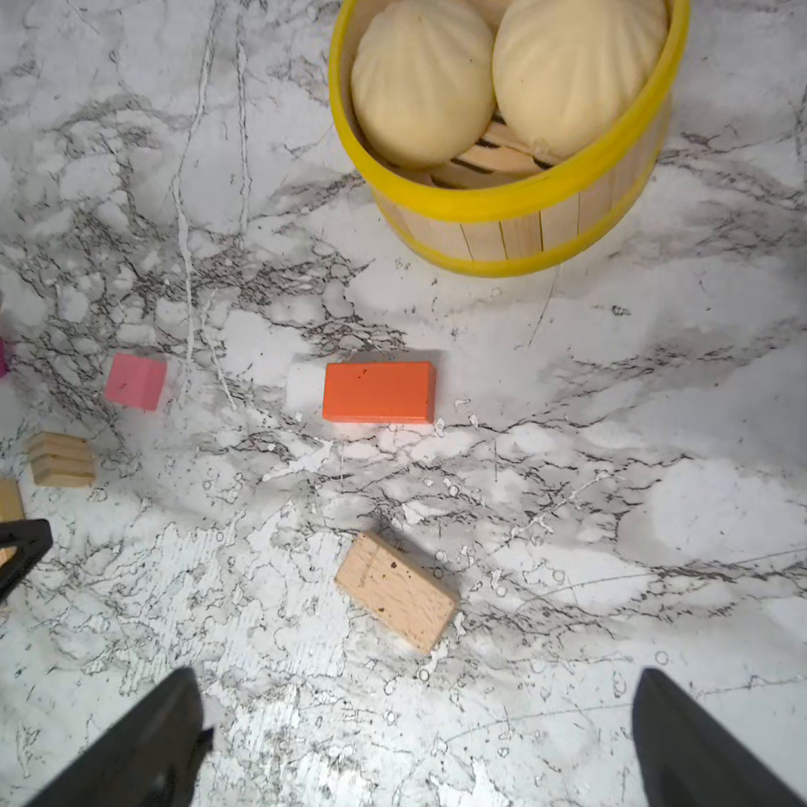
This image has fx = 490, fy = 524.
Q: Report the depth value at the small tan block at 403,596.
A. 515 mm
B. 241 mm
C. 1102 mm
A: B.
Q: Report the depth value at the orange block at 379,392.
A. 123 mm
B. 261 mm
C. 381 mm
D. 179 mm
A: B.
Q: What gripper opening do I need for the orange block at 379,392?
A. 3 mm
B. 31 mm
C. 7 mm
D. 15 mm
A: B.
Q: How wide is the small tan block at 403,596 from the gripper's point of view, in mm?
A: 30 mm
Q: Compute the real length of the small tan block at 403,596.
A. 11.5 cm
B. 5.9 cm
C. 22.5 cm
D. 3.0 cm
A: B.
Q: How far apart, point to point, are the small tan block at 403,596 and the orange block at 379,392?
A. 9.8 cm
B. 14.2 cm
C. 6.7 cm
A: A.
